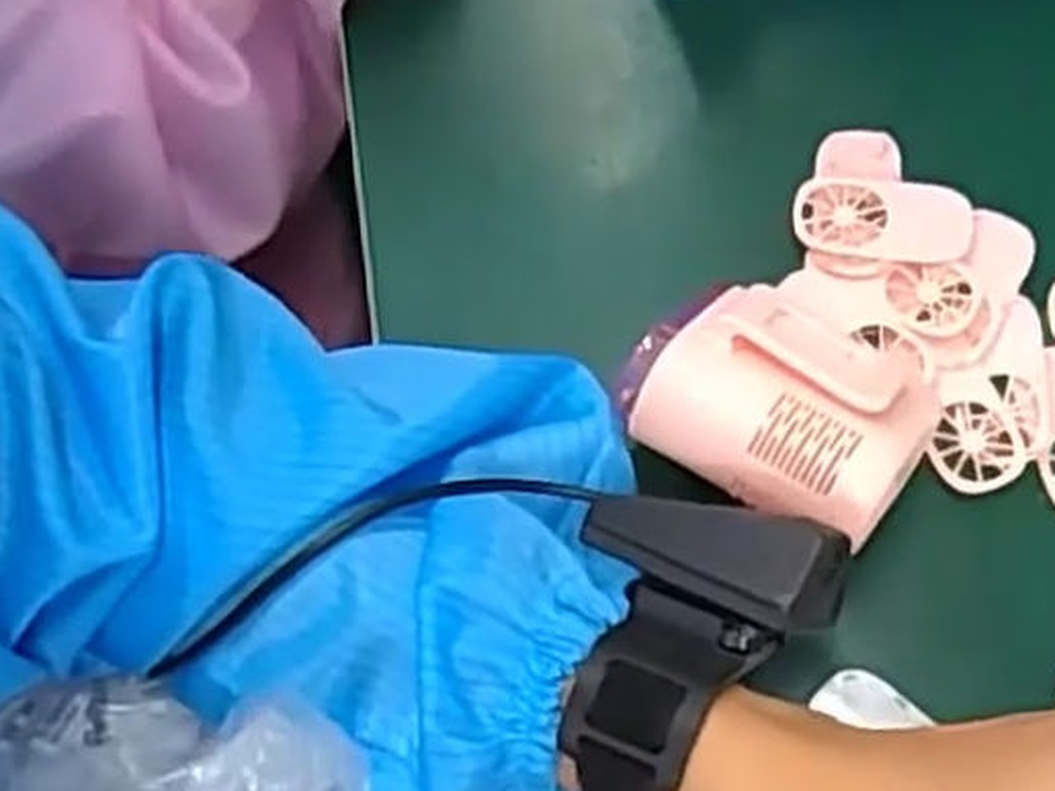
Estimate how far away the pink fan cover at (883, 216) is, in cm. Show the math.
Edges: (792, 215), (973, 226)
Actual span ≈ 6.0 cm
Span in the image = √((973 - 792)² + (226 - 215)²) = 181 px
Focal length ≈ 1400 px
Distance = focal length · actual span / span in the image = 1400 · 6.0 / 181 = 46.4 cm
